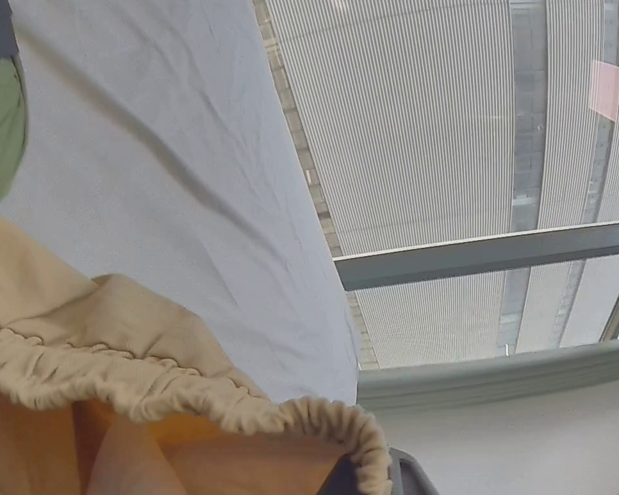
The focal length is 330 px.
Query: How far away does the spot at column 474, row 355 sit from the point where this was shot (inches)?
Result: 67.0 inches
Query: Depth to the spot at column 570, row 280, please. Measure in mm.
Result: 1322 millimetres
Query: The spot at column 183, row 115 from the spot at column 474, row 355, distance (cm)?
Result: 184.5 centimetres
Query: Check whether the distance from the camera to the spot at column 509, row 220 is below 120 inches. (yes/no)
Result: yes
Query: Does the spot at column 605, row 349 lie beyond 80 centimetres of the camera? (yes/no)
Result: yes
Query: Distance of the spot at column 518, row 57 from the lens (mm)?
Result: 943 millimetres
